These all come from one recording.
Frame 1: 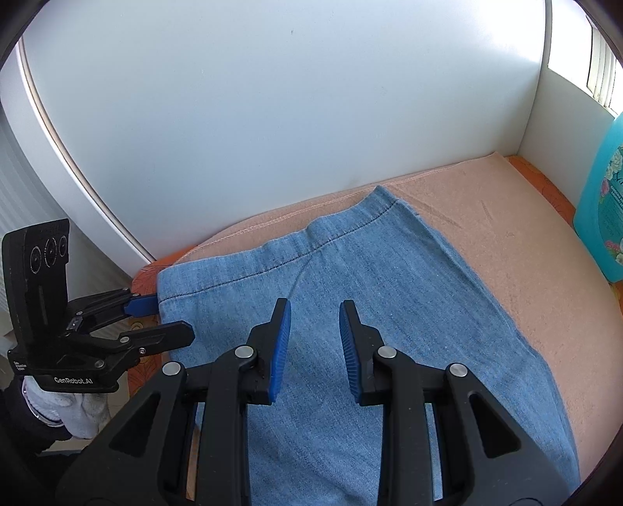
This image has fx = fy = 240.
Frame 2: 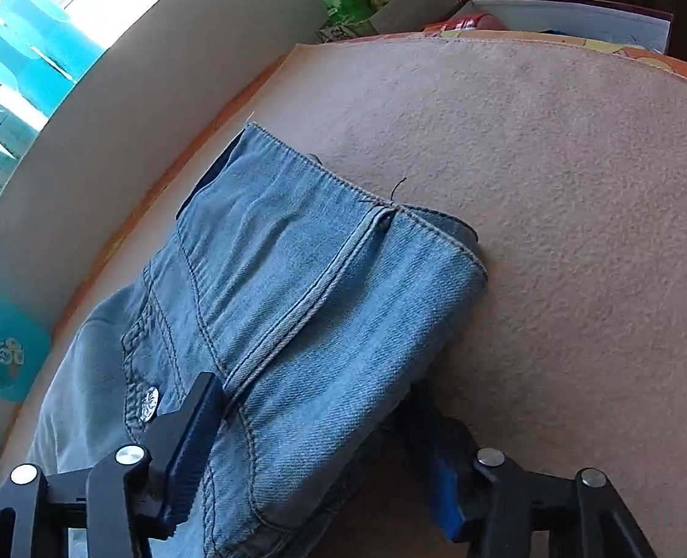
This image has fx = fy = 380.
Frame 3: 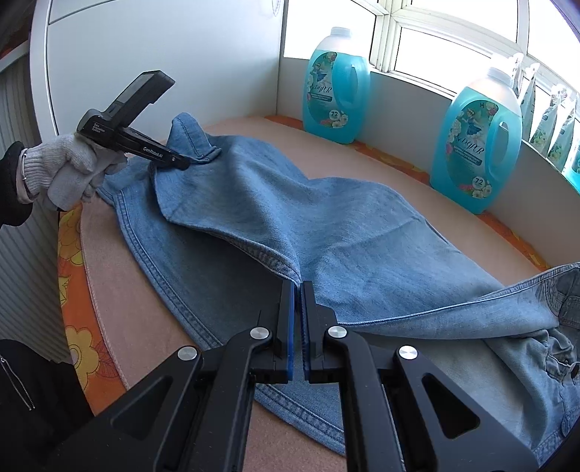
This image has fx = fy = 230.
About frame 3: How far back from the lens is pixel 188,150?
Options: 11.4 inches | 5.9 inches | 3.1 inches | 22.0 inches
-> 11.4 inches
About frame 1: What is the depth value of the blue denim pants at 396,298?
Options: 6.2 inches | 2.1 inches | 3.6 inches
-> 6.2 inches
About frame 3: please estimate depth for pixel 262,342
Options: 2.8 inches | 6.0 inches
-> 2.8 inches
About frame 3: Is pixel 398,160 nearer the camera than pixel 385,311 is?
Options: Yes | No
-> No
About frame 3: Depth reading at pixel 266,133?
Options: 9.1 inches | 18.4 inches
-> 18.4 inches
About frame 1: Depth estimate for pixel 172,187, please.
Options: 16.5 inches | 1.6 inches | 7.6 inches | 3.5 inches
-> 7.6 inches
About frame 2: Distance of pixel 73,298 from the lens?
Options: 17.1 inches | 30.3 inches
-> 17.1 inches
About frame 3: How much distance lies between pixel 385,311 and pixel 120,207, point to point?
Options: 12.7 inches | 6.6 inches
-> 12.7 inches
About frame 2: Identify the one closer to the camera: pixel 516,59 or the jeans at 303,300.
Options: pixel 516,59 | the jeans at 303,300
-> the jeans at 303,300
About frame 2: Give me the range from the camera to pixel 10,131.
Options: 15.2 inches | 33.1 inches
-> 15.2 inches
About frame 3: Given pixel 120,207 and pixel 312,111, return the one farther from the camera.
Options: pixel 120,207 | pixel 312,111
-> pixel 312,111
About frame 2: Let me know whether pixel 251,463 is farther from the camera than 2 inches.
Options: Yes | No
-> Yes
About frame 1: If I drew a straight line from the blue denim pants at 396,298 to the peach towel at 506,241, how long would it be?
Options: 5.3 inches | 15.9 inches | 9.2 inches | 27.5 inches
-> 5.3 inches
